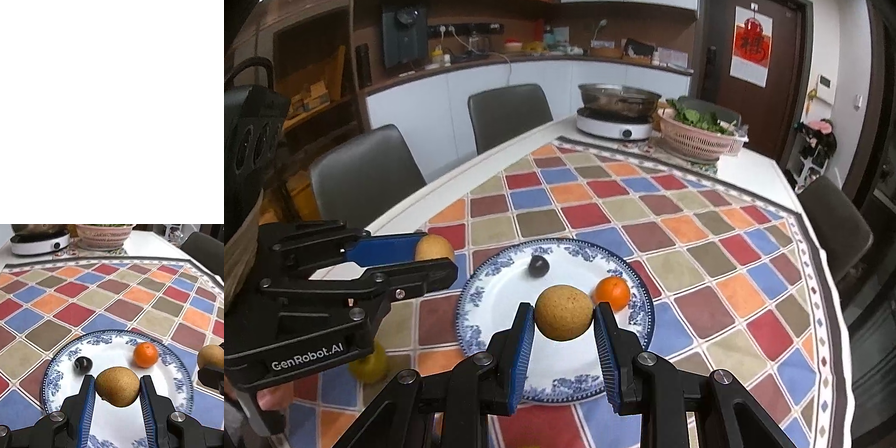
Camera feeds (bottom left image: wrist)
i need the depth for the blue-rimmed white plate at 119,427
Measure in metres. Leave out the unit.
0.223
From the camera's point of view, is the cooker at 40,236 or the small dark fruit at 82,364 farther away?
cooker
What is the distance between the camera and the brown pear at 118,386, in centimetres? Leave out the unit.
10.6
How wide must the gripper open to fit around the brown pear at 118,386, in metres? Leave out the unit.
0.026
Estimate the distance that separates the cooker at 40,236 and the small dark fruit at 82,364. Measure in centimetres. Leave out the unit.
56.6
